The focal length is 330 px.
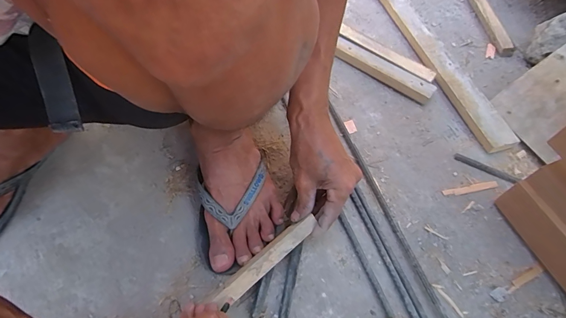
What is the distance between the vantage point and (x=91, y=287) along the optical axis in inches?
17.54

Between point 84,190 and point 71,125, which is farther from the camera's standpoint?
point 84,190

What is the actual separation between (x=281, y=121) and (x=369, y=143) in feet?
0.503

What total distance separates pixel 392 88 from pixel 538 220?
304 mm

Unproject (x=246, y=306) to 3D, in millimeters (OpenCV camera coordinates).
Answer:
(-49, 194, 433)

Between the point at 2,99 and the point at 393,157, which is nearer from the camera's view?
the point at 2,99

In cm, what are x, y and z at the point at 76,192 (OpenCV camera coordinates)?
(-32.3, 5.2, 51.3)

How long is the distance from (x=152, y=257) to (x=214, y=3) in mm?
438

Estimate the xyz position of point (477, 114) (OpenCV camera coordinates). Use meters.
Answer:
(0.326, -0.075, 0.550)

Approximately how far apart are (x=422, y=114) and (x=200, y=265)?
0.444m

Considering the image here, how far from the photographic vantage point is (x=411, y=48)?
0.651 meters

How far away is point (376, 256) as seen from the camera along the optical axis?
45.7 cm

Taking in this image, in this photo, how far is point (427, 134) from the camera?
55.6 centimetres

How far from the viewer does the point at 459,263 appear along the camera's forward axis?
456 millimetres

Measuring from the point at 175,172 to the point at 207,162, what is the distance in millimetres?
105

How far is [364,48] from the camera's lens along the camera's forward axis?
619mm

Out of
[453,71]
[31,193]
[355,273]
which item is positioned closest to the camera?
[355,273]

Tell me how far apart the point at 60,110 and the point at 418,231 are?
45.9 centimetres

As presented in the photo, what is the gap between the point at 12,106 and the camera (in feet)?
1.137

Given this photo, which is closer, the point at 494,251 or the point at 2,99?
the point at 2,99

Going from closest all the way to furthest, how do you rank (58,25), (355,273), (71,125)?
(58,25), (71,125), (355,273)

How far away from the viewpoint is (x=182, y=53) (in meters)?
0.120

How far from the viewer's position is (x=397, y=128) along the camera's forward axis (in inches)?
22.23
